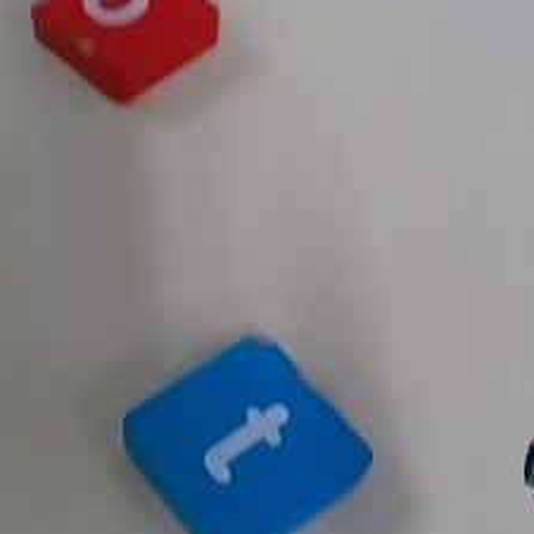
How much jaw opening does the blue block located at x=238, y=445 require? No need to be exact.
approximately 31 mm
